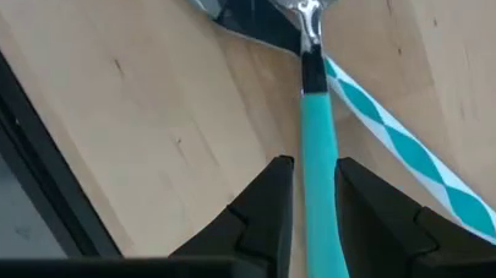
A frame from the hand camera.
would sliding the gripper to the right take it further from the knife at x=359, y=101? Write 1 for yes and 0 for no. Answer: 0
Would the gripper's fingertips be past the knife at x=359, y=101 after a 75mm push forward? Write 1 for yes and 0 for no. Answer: 1
